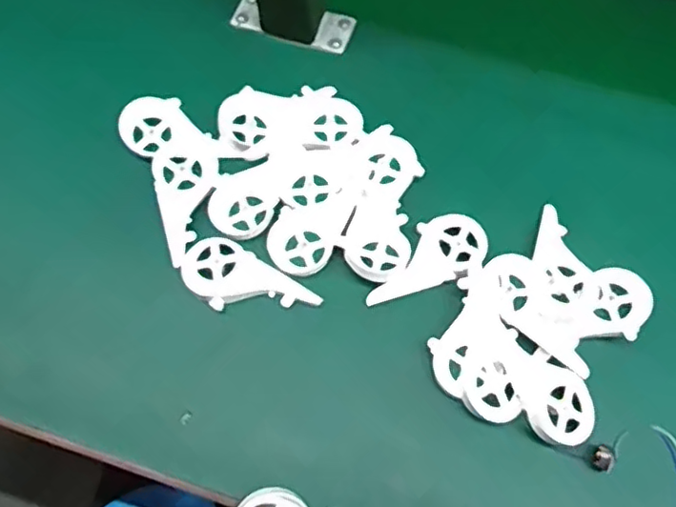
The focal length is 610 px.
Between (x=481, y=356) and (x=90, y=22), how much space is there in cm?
89.4

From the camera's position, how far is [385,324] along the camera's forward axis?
41.1 centimetres

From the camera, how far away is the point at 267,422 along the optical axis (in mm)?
400

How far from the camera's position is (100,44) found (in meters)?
1.021

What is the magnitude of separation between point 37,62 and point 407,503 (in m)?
0.933

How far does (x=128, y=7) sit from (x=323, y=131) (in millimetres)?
687

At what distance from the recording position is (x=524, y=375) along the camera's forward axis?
0.376m

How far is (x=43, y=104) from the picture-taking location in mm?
1032

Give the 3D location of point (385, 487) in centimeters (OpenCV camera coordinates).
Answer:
(3.0, 14.5, 37.8)

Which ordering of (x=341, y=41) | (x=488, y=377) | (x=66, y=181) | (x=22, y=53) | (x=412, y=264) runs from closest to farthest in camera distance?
1. (x=488, y=377)
2. (x=412, y=264)
3. (x=341, y=41)
4. (x=22, y=53)
5. (x=66, y=181)

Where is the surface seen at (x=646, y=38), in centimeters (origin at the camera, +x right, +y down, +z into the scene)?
(28.4, -19.8, 55.0)

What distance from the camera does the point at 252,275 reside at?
0.419 meters

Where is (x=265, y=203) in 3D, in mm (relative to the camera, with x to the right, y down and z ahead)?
(-53, -36, 449)

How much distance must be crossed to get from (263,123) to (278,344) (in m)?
0.176

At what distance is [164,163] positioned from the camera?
1.484 feet

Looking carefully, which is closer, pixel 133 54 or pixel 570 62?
pixel 570 62

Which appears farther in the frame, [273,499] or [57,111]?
[57,111]

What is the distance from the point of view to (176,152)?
457 millimetres

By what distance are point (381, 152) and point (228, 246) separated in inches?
5.34

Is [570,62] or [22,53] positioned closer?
[570,62]

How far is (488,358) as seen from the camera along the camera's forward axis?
38.2cm

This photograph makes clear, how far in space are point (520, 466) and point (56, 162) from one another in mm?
973

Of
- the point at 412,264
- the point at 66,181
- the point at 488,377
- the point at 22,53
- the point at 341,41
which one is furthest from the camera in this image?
the point at 66,181
